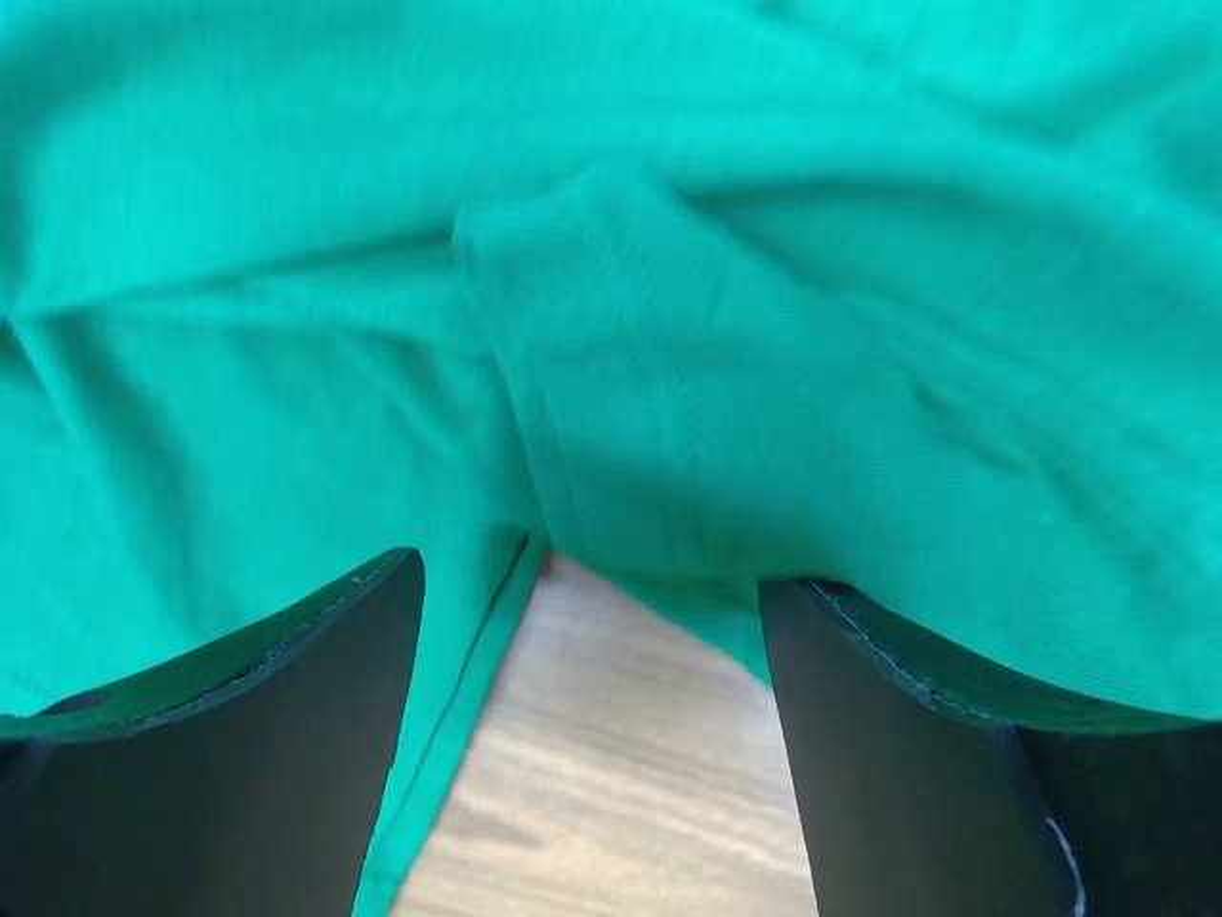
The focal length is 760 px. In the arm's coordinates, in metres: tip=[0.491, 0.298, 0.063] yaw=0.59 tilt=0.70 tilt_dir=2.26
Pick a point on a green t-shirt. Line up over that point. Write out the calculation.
Green t-shirt: at (707, 297)
Where the gripper would land: (597, 541)
Gap right in the image: about 0.023 m
Gap up in the image: about 0.051 m
Image right, in the arm's axes = (cos(yaw), sin(yaw)) = (cos(0.59), sin(0.59)) = (0.831, 0.556)
Image up, in the arm's axes = (-sin(yaw), cos(yaw)) = (-0.556, 0.831)
Move = gap right * image right + gap up * image up = 0.023 * (0.831, 0.556) + 0.051 * (-0.556, 0.831) = (-0.009, 0.055) m
Target = tip + move = (0.491, 0.298) + (-0.009, 0.055) = (0.482, 0.353) m
Distance to move = sqrt((-0.009)^2 + 0.055^2) = 0.056 m
Lined up before the move (within 0.02 m)? 0.056 >= 0.02, so no
